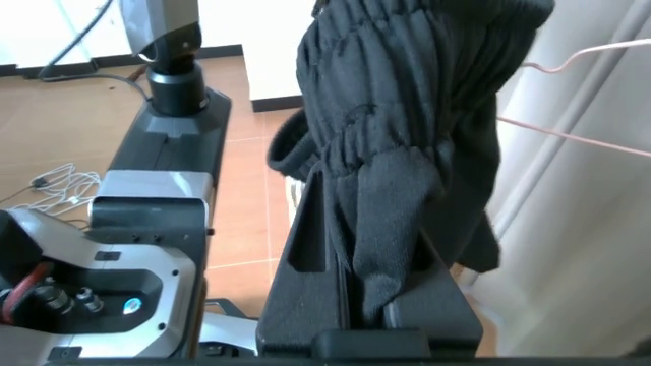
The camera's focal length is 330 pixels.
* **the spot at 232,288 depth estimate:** 131.7 centimeters
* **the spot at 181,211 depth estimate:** 45.0 centimeters
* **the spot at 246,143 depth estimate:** 193.7 centimeters
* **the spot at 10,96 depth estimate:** 228.8 centimeters
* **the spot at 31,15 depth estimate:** 225.9 centimeters
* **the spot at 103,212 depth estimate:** 43.0 centimeters
